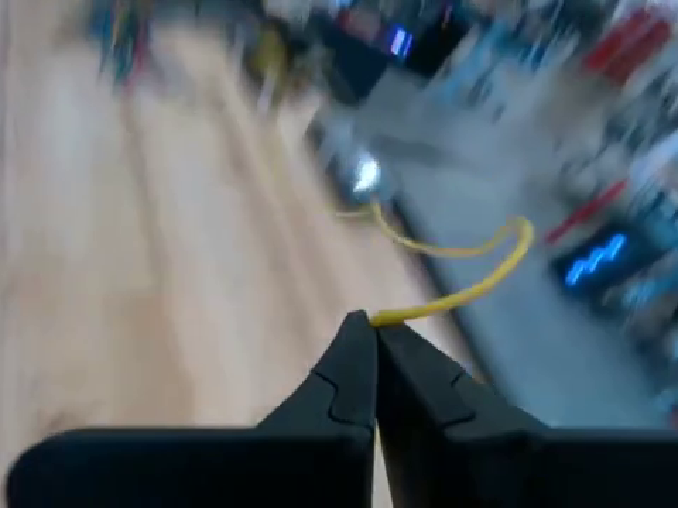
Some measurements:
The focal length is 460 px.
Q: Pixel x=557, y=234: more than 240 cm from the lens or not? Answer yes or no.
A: yes
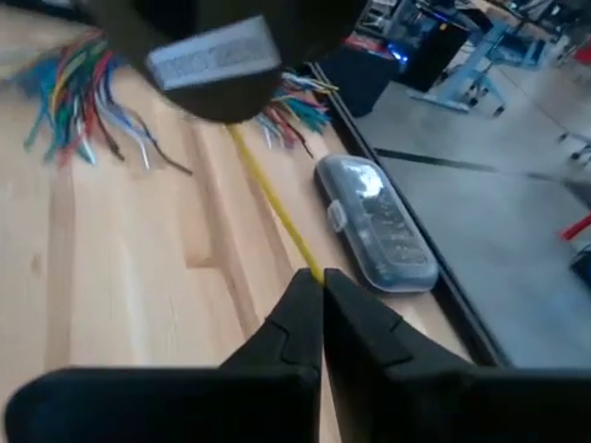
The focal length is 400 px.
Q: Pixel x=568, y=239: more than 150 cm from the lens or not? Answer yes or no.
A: yes
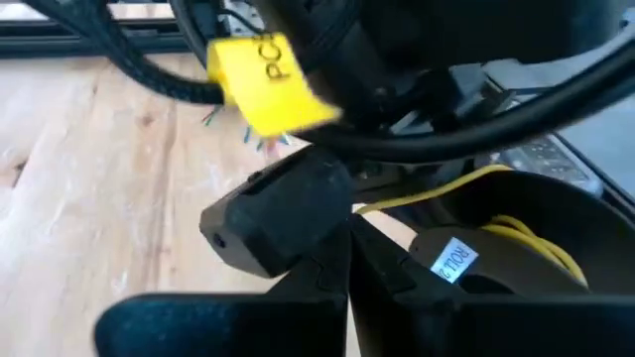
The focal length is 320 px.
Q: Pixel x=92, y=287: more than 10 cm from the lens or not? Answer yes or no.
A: yes
